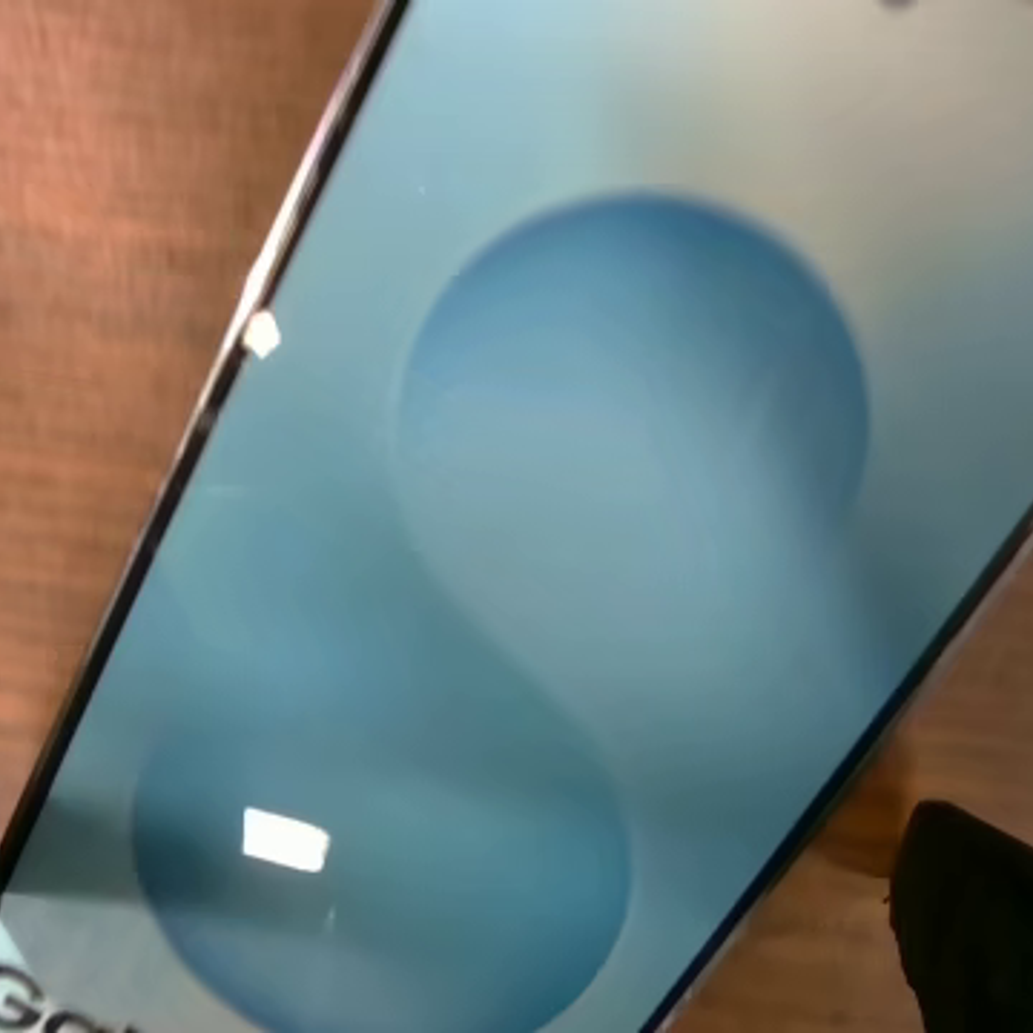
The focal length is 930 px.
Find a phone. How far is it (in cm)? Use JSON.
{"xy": [736, 282], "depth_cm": 8.5}
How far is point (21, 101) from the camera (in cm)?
8.6
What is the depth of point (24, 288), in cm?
9.0
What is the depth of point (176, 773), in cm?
10.3
